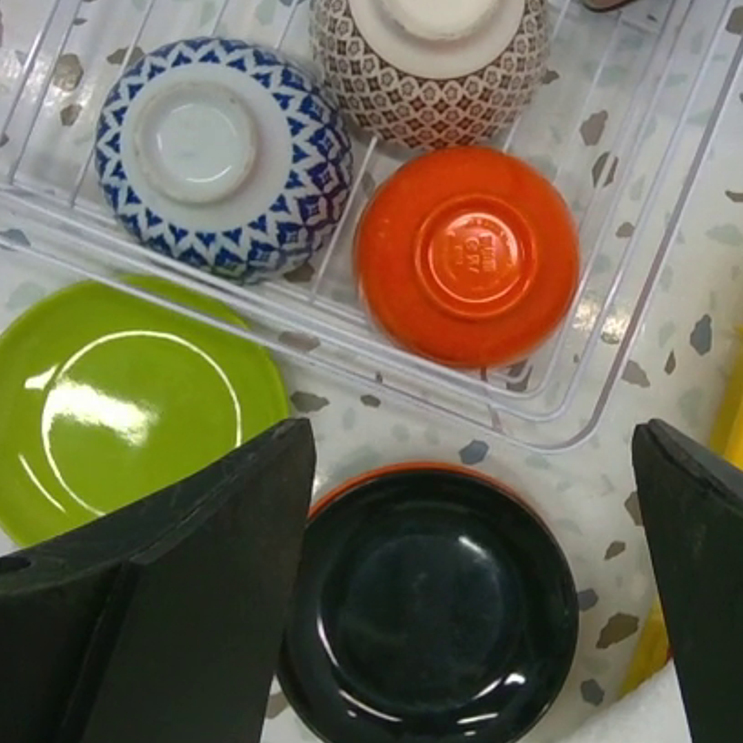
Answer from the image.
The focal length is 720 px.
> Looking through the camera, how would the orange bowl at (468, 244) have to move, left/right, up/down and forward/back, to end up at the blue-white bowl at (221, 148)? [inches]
Left: 3.9 inches, up: 1.5 inches, back: 0.3 inches
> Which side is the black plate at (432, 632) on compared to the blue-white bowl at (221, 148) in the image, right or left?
Right
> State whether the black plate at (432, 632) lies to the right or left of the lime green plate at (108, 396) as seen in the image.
Right
